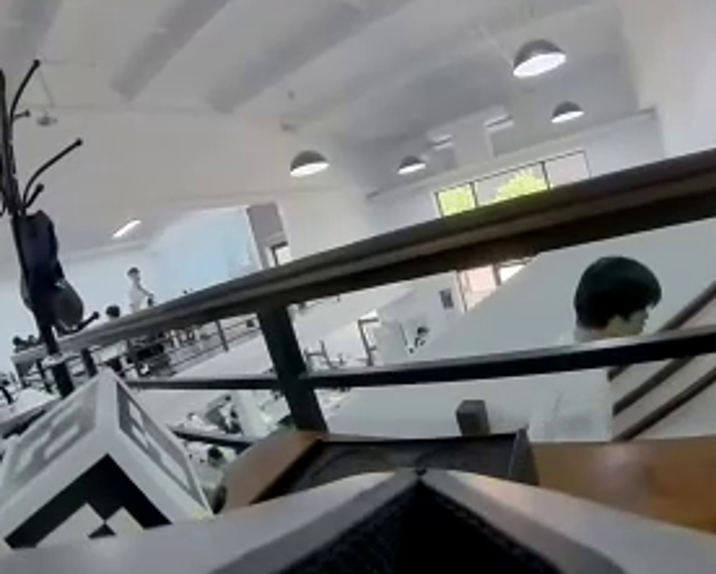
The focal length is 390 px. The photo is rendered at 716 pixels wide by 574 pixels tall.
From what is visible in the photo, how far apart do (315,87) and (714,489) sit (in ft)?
19.954

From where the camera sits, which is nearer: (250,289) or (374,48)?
(250,289)

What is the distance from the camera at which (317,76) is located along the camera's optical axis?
5.156m

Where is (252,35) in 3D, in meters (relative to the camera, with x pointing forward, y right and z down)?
(4.113, -1.297, -2.916)

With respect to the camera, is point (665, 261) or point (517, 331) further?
point (517, 331)

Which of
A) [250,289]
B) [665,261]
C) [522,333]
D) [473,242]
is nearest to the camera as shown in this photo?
[473,242]

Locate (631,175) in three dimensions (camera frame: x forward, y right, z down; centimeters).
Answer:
(38.5, 32.2, -13.6)

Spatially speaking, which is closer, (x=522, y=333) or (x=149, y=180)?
(x=522, y=333)

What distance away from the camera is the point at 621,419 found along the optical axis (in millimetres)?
1763

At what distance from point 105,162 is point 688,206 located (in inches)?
235.77

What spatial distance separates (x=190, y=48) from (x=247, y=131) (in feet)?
5.581

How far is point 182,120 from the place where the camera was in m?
5.148

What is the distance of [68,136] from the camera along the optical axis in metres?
4.363

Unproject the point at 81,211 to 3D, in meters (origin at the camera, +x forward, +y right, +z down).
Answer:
(4.752, -3.713, -0.987)

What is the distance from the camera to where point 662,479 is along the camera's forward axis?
28.6 centimetres

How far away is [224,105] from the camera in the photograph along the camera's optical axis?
17.699ft

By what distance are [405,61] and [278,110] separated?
6.785ft

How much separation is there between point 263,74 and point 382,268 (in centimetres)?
534.6

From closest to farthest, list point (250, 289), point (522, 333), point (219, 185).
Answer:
point (250, 289)
point (522, 333)
point (219, 185)

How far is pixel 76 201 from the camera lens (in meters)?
4.684

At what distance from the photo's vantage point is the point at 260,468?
61.6 centimetres

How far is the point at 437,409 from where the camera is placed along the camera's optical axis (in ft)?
8.399

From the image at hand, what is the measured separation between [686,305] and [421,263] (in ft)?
5.614
